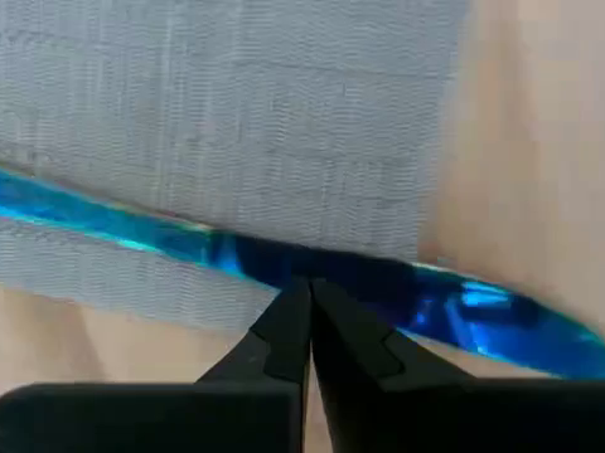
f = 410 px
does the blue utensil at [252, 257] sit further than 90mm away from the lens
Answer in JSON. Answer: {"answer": true}
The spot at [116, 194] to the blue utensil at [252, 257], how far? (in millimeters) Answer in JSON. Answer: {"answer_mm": 43}
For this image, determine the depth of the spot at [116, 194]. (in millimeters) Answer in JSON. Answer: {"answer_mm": 114}
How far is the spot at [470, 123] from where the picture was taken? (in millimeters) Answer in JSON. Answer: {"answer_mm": 107}
